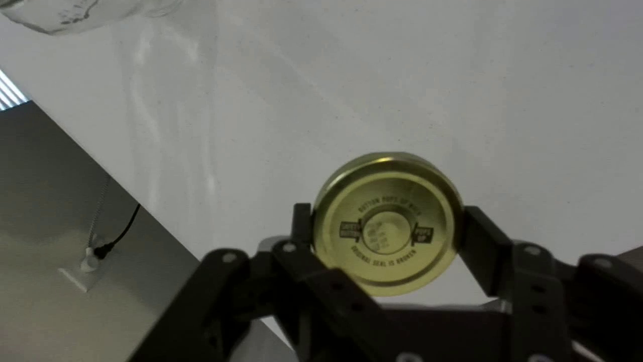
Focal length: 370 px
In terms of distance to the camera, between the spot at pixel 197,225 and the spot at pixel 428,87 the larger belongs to the spot at pixel 197,225.
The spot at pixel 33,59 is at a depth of 13 in.
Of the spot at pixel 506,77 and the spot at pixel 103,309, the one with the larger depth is the spot at pixel 103,309.
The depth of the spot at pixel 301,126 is 14 in.
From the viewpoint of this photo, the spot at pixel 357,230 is 6 in away.
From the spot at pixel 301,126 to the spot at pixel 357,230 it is 8 in.
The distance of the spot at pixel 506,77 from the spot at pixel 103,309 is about 31 in.
